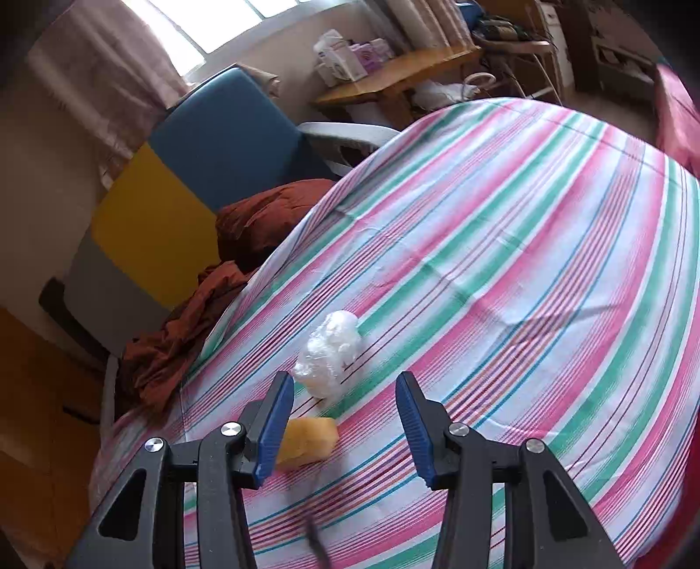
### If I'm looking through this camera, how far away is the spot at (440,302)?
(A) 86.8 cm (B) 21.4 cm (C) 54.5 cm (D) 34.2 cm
(B)

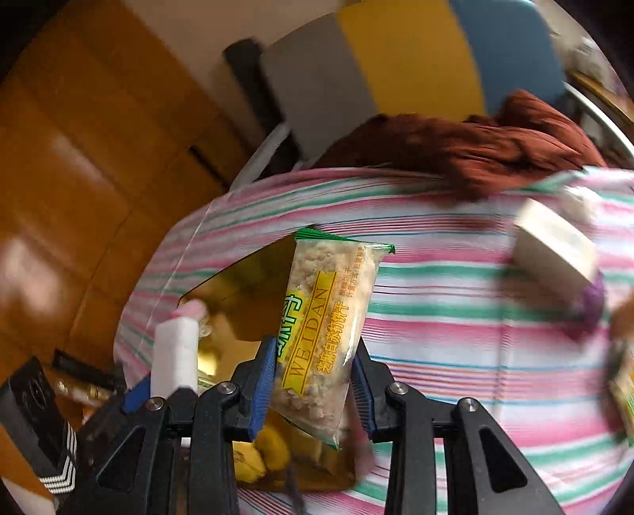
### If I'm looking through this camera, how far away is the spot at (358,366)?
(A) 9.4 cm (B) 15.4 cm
(A)

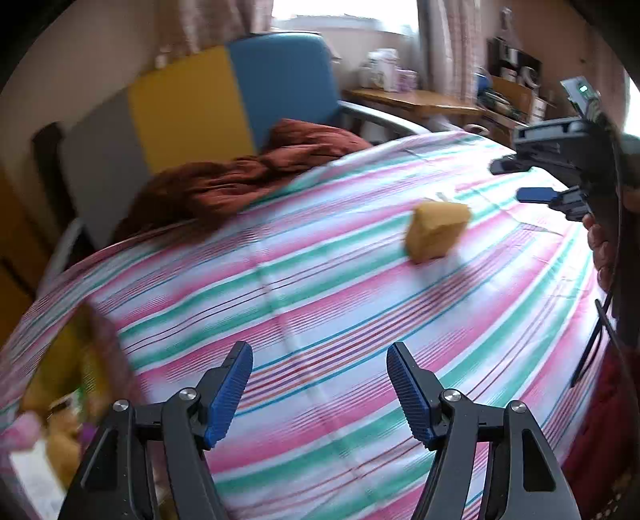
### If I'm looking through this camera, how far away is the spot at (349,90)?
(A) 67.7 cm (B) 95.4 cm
(B)

